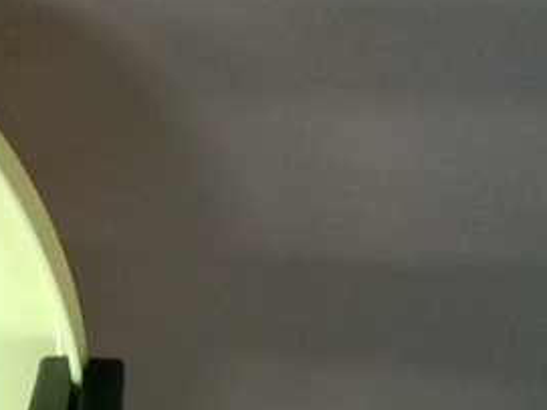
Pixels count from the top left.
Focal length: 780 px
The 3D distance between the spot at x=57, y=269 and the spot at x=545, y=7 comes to 6 in.
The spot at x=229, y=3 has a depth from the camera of 9 in.
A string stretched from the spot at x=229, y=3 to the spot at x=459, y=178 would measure 3 in.
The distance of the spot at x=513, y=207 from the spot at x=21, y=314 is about 6 in.
